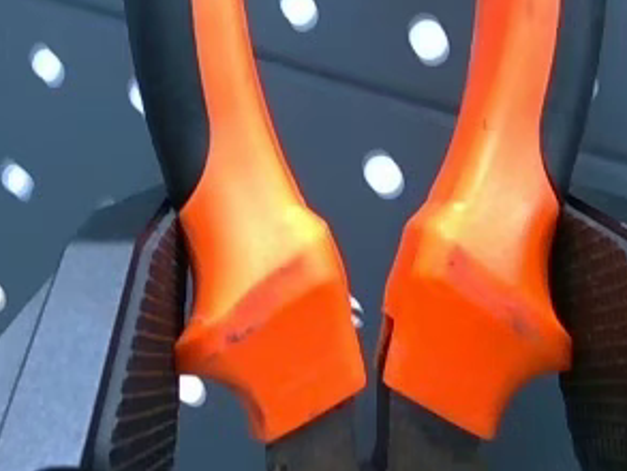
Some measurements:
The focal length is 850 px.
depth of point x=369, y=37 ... 13.7 centimetres.
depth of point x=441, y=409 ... 8.3 centimetres.
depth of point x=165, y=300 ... 8.0 centimetres.
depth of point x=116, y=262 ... 7.6 centimetres.
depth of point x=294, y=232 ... 7.9 centimetres.
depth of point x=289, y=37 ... 14.1 centimetres.
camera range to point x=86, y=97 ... 15.1 centimetres.
